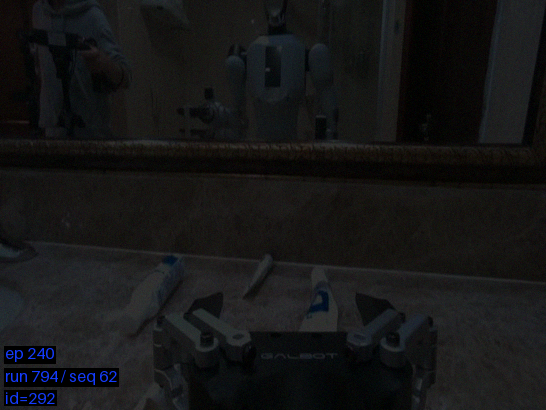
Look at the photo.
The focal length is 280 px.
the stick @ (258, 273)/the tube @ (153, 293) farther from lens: stick
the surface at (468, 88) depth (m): 1.07
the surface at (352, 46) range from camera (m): 2.47
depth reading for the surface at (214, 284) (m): 0.48
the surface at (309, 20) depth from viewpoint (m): 2.49
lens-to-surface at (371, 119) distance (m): 2.52
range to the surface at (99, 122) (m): 1.48
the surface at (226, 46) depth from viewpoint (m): 2.58
